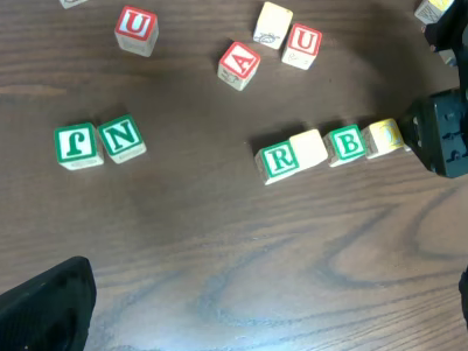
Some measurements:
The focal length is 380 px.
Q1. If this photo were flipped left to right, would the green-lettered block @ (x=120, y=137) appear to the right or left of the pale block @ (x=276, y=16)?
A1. right

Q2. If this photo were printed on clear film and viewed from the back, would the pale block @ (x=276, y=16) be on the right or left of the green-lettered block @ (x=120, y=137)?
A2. left

